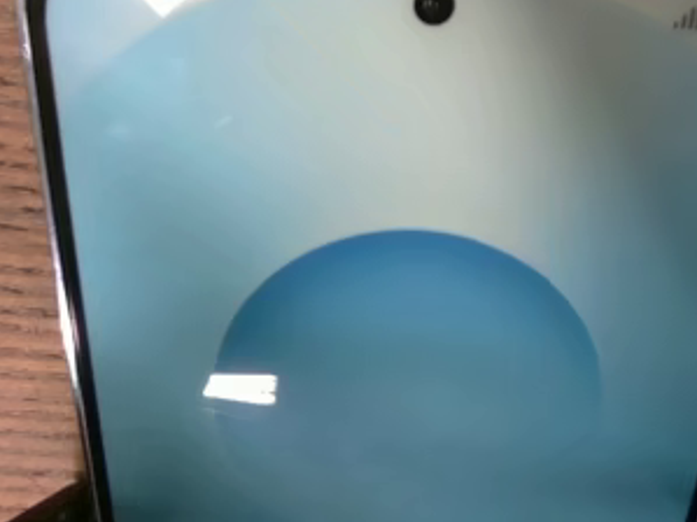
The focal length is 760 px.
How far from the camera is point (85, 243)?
74 mm

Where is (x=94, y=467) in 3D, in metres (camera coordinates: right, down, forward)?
(-0.028, 0.023, 0.086)

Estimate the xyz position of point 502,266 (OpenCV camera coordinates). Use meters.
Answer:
(0.015, 0.001, 0.072)

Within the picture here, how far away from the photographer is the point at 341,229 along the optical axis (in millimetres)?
71

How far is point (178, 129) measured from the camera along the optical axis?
0.068 meters

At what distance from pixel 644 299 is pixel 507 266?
0.014 metres

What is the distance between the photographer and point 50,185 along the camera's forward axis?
7.3 cm

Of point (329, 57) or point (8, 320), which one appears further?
point (8, 320)

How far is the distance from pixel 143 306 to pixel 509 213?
0.037m

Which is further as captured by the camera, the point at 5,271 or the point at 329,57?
the point at 5,271

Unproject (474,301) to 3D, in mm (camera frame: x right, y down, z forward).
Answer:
(12, 4, 73)

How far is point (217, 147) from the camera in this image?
6.9 centimetres

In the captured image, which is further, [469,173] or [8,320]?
[8,320]

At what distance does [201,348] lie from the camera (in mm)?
78

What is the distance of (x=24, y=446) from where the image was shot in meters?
0.096

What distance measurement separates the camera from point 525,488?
8.3 centimetres

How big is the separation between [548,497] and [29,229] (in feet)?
0.210

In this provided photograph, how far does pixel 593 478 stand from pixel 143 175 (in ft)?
0.186

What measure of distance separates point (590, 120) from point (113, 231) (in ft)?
0.149

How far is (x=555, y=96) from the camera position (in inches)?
2.55

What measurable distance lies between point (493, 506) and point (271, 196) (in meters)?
0.043
